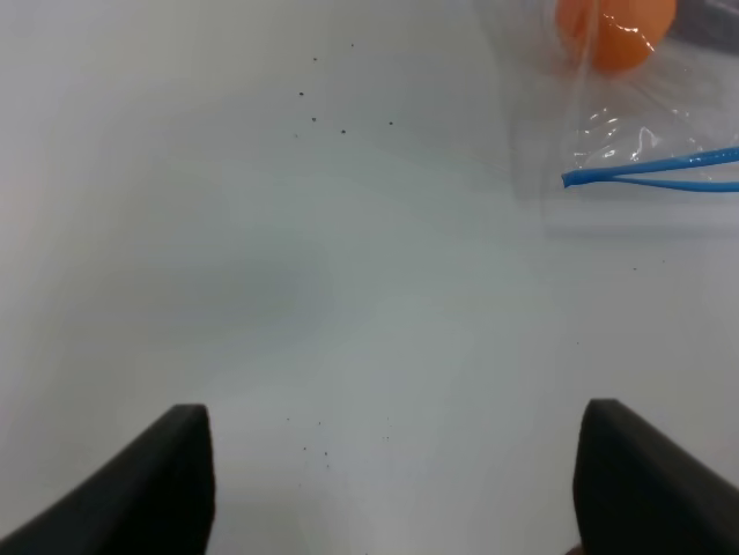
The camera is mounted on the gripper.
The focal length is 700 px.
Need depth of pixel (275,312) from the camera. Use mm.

429

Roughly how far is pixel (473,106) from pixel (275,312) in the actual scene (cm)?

20.7

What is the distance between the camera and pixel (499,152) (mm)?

486

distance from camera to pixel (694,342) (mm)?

424

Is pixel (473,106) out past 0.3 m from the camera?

yes

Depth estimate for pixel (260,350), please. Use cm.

41.8

